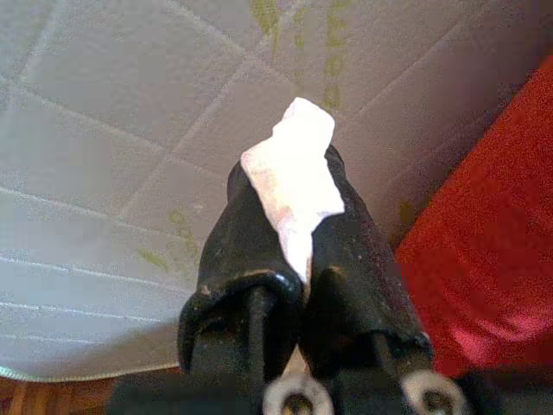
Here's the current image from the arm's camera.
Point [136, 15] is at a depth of 17.5 centimeters.
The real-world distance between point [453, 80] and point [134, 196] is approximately 25.3 centimeters.
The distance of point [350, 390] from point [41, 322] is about 51.6 centimeters.
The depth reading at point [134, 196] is 28.0 centimeters.
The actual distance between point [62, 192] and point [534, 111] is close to 31.8 centimeters.
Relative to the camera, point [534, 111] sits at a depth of 19.1 centimeters.
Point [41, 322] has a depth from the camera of 45.0 centimeters.
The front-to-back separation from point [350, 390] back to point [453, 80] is 18.0 centimeters.
